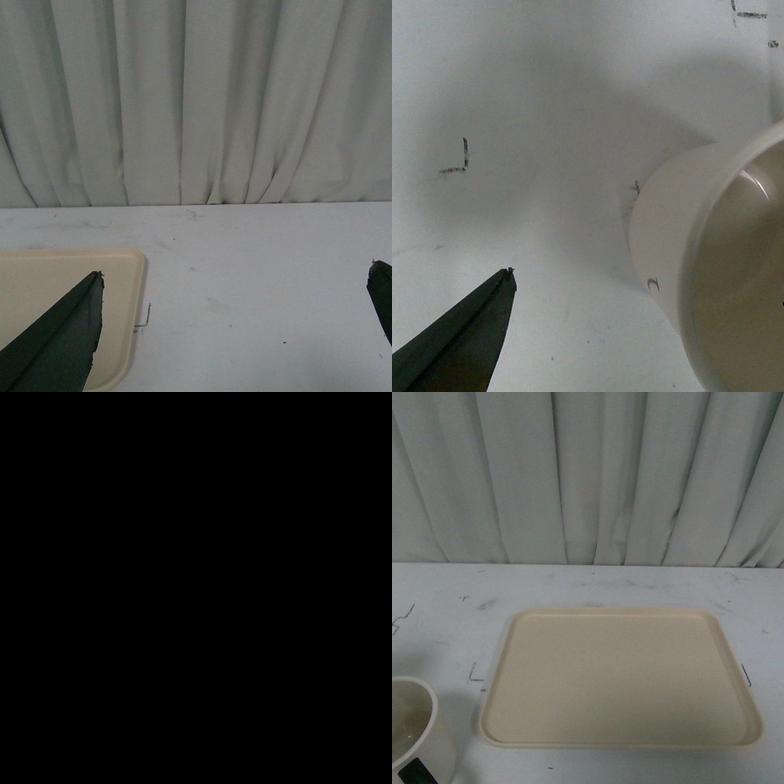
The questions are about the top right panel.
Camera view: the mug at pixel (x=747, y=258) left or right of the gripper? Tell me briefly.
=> Pretty sure it's right.
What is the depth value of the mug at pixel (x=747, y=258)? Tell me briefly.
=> Depth: 17.7 cm.
